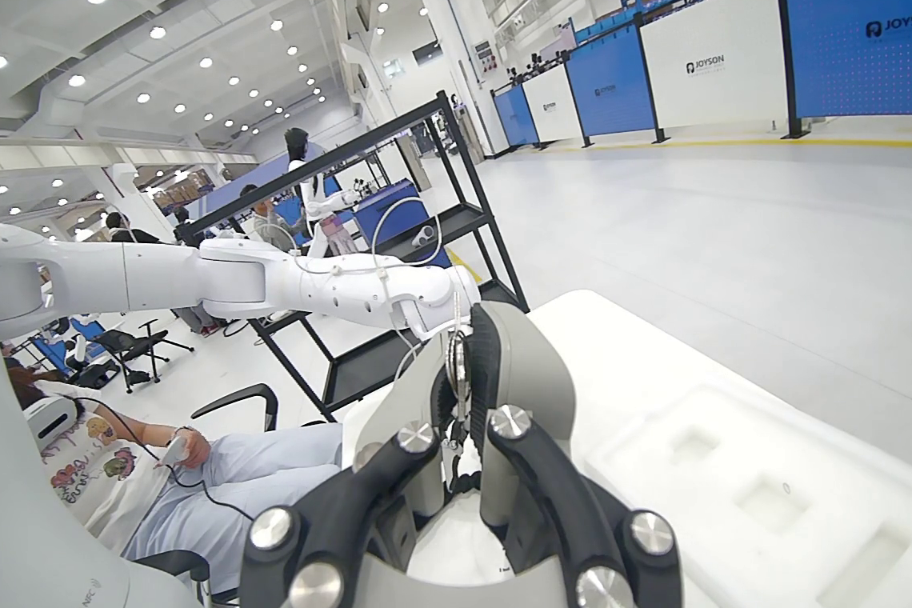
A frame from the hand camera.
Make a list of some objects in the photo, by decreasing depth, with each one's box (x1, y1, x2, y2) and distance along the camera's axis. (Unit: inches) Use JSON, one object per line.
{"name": "blue partition panel", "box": [494, 85, 539, 146], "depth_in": 218.9}
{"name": "white partition panel", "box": [523, 65, 582, 142], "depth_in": 192.5}
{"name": "blue partition panel", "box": [566, 26, 655, 136], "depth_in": 156.5}
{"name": "black office chair", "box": [92, 318, 195, 394], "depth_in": 129.0}
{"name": "black metal shelf rack", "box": [177, 91, 529, 422], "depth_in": 56.0}

